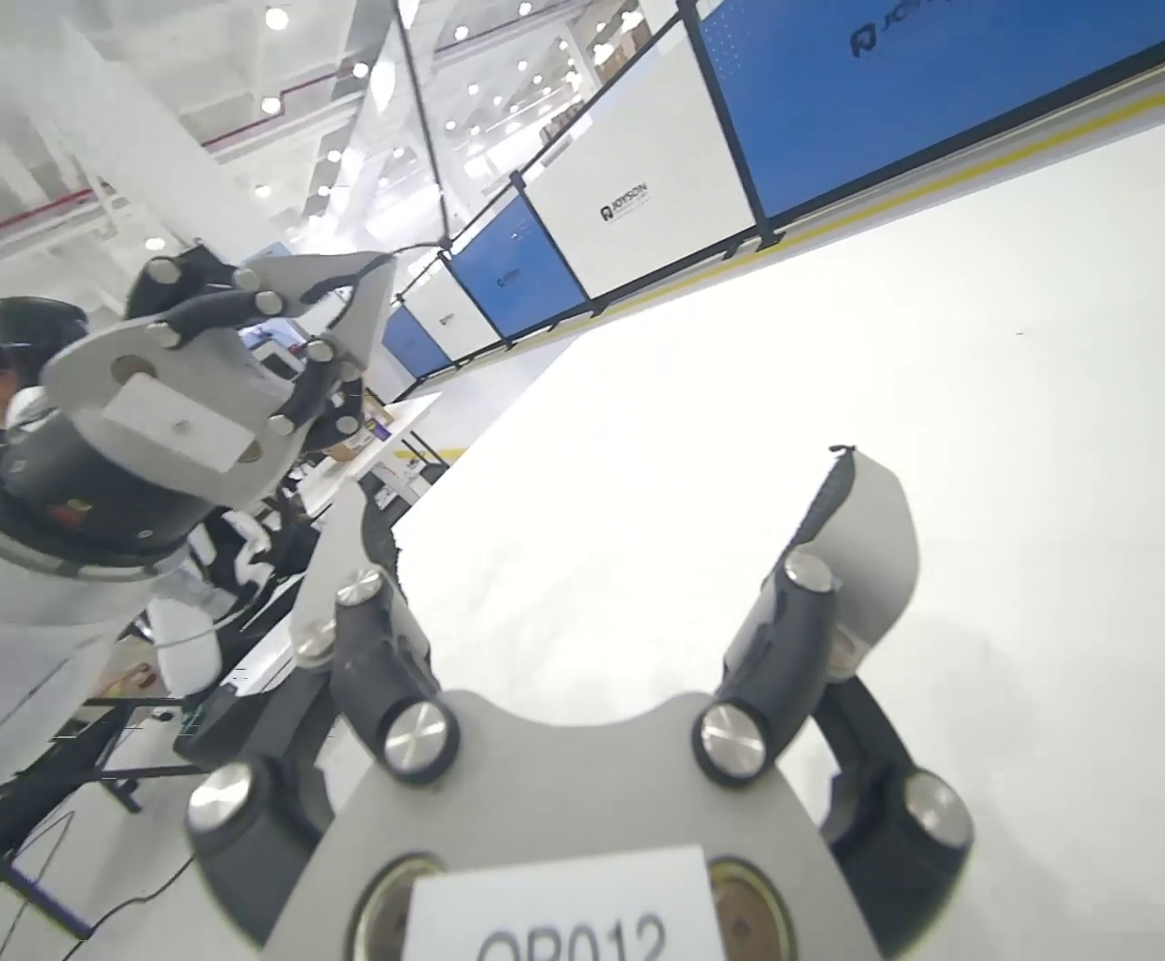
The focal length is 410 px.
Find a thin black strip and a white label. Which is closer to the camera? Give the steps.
Thin black strip: pixel (710, 78), depth ≈ 190.0 cm
White label: pixel (644, 905), depth ≈ 4.2 cm
Comparison: 4.2 < 190.0
Closer: white label
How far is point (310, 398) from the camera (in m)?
0.157
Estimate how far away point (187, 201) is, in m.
3.334
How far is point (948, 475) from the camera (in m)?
0.187
